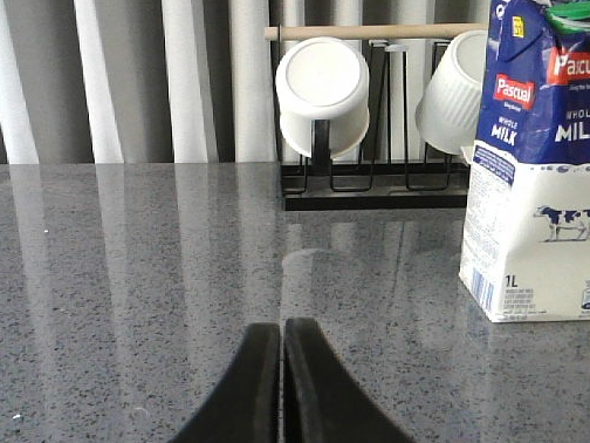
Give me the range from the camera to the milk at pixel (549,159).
32.8 cm
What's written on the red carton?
The carton is blue and white; it says Pascual Whole Milk
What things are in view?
Milk carton, two white mugs, black rack, speckled countertop, pale curtain, dark gripper fingers
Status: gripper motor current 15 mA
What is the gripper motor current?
15 mA
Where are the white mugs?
On the black rack
